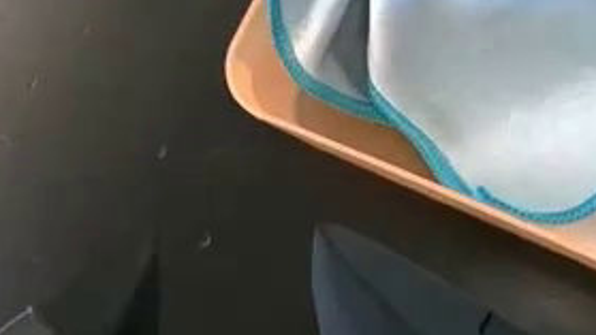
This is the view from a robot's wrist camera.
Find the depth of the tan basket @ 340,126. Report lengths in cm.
21.4
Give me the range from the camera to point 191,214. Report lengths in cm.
28.8
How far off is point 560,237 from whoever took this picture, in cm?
19.6
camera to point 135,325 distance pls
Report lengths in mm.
78
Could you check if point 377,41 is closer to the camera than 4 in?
no
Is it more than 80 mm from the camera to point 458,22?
yes
